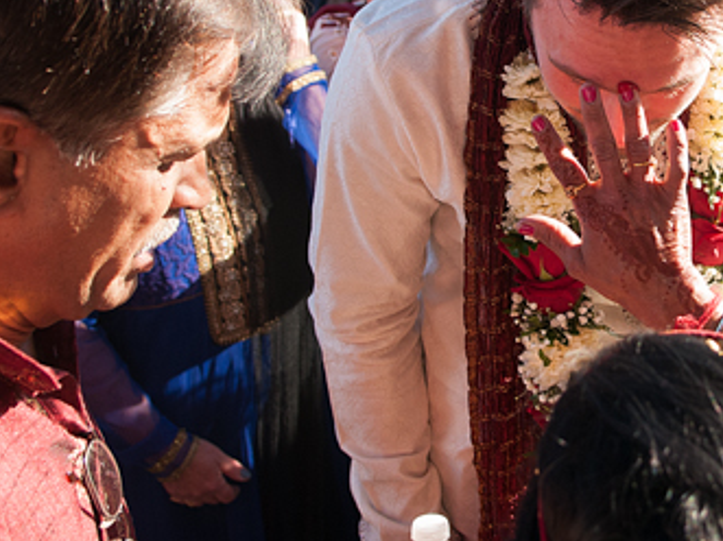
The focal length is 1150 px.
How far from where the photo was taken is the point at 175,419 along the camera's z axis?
109 inches

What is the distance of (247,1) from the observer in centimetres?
146

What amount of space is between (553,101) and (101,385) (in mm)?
1175

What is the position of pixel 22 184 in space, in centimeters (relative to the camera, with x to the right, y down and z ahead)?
(-36, -10, 135)

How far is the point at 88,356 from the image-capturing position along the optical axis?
8.49 feet

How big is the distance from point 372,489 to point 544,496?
3.58 ft

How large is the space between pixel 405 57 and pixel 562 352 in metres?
0.60

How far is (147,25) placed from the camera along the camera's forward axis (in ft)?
4.35

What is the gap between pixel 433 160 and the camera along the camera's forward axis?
2024 mm

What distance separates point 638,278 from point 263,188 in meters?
1.11

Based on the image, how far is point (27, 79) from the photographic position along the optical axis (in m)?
1.27

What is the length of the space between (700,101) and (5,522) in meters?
1.33

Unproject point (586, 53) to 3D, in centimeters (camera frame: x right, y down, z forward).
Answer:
(35, -34, 175)

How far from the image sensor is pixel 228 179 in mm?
2664

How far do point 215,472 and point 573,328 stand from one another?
38.2 inches

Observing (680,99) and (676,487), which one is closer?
(676,487)

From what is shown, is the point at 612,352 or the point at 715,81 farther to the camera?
the point at 715,81

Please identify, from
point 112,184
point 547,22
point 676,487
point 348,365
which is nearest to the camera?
point 676,487

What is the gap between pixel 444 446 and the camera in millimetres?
2287

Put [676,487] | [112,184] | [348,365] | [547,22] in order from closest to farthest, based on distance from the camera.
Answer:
[676,487]
[112,184]
[547,22]
[348,365]

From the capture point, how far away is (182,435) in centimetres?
268

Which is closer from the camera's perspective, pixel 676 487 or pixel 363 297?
pixel 676 487

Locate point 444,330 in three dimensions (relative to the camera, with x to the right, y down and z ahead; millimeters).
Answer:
(160, 113, 2218)
